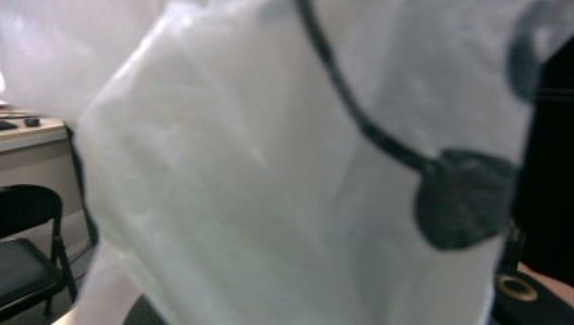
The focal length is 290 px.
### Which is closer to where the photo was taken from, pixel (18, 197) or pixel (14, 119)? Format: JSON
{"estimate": "pixel (18, 197)"}

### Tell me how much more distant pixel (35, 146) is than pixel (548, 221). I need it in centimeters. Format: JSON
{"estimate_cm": 45.6}

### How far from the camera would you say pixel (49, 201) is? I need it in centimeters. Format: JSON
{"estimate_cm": 85.9}

